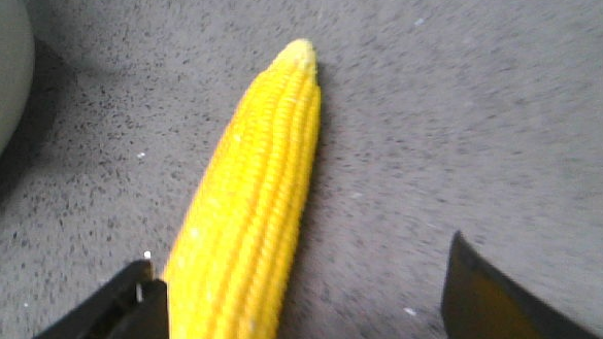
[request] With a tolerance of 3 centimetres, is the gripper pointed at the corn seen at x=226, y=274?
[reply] no
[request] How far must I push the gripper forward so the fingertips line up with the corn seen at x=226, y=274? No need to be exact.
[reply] 7 centimetres
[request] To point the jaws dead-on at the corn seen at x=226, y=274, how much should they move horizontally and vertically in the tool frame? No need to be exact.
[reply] left 3 centimetres, down 4 centimetres
